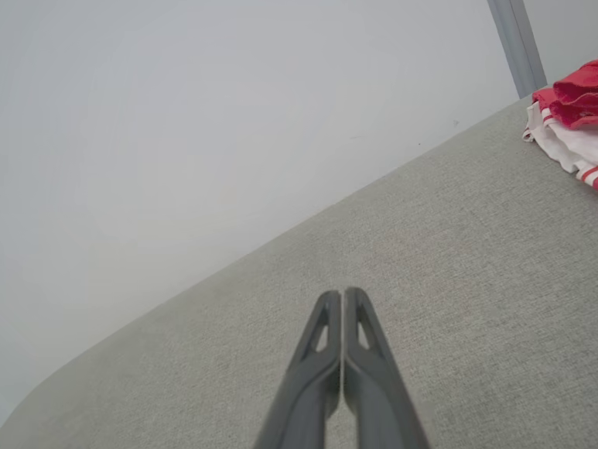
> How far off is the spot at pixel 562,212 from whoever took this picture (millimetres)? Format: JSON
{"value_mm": 231}
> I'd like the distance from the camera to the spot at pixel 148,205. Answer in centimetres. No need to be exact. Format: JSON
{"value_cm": 66}
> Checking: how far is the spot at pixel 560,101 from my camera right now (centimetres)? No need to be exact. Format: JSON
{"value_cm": 26}
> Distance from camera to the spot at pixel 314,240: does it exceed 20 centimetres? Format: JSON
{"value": true}
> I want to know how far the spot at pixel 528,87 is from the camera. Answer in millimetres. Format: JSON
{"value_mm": 582}
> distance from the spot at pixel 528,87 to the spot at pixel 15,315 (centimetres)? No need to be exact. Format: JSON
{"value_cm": 96}
